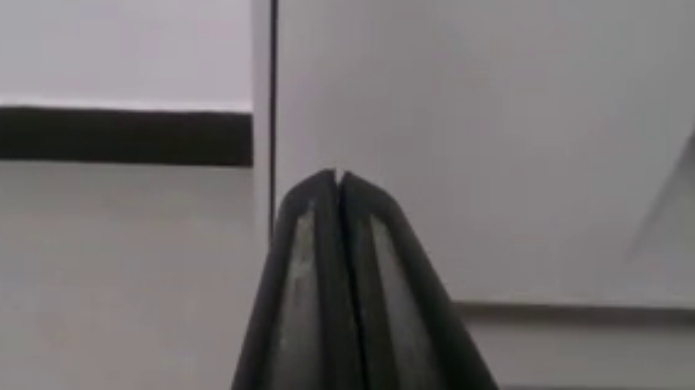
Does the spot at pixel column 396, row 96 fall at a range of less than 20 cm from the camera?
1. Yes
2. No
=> 2
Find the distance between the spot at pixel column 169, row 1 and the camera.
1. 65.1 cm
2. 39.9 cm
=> 1
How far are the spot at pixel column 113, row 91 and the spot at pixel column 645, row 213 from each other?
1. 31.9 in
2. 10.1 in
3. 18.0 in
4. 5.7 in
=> 3
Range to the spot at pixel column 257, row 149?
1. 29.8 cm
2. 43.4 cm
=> 2
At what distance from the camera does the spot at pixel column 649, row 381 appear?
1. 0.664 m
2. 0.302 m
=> 1
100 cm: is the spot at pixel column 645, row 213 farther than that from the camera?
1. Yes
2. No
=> 2
